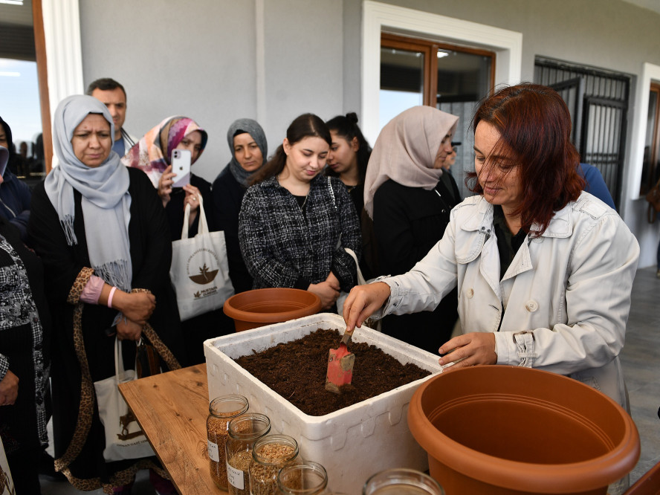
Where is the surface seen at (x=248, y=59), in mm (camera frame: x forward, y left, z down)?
(3411, 565, -1305)

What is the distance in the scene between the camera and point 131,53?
2944 mm

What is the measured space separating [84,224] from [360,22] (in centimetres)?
286

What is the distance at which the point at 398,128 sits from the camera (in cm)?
220

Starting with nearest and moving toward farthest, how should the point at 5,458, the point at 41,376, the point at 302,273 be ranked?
the point at 5,458
the point at 41,376
the point at 302,273

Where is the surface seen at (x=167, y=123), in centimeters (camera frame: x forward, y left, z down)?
(247, 81, -62)

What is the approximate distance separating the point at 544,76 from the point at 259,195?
15.7ft

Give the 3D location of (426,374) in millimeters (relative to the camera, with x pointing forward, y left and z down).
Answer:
(1072, -211, 280)

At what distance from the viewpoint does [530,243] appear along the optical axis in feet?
3.84

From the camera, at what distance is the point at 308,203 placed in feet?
6.97

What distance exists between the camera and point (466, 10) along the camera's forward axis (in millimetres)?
4582

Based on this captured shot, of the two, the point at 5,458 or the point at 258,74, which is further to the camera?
the point at 258,74

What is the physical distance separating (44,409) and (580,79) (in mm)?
5096

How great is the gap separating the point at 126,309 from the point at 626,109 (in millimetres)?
7021

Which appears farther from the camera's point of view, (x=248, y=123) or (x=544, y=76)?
(x=544, y=76)

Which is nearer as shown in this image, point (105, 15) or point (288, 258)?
point (288, 258)

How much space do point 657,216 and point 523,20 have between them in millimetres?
3827

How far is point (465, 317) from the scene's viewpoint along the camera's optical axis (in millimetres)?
1330

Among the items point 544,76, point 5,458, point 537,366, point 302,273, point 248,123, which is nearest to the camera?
point 537,366

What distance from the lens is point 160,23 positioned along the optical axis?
9.91 ft

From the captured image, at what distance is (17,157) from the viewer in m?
2.78

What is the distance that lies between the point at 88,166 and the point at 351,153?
1.32 meters

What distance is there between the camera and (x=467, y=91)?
16.3ft
